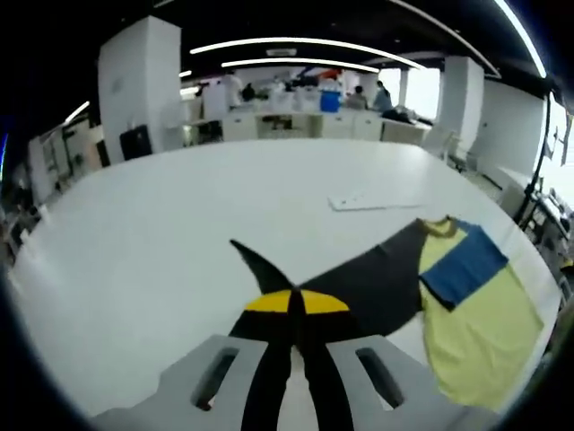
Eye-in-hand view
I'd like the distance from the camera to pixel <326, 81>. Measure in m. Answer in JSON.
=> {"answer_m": 5.15}
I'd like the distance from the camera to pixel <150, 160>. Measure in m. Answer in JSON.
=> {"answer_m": 0.74}
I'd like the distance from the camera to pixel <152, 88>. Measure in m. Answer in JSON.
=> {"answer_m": 1.49}
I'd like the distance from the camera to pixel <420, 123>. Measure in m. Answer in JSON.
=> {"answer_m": 2.55}
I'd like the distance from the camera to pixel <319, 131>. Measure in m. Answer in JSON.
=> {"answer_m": 2.22}
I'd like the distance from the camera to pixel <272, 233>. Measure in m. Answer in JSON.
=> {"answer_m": 0.34}
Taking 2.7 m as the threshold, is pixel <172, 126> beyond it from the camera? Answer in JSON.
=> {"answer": false}
